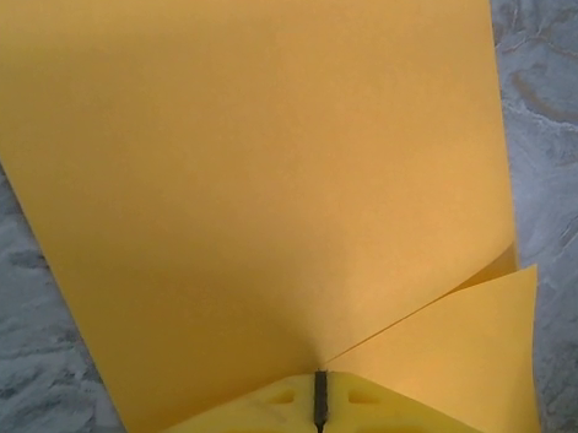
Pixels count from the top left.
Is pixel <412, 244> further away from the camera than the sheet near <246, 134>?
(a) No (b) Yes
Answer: b
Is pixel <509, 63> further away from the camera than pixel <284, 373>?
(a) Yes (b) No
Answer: a
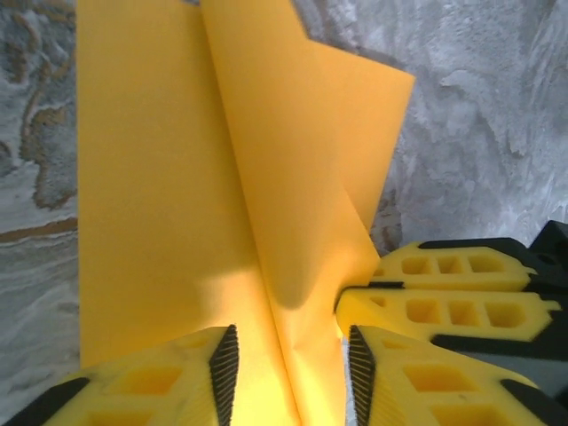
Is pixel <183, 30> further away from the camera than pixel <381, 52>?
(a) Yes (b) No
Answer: b
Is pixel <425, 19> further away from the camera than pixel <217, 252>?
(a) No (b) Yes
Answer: b
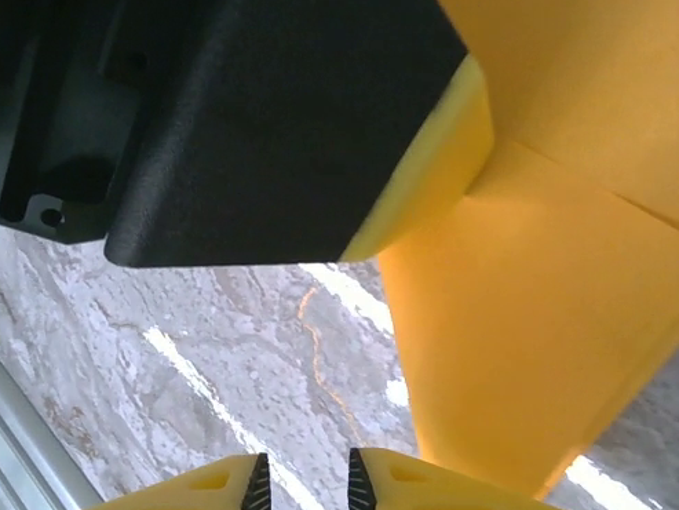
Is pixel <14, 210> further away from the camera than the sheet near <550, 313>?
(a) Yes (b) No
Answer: b
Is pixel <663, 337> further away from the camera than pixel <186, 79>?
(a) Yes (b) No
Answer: a
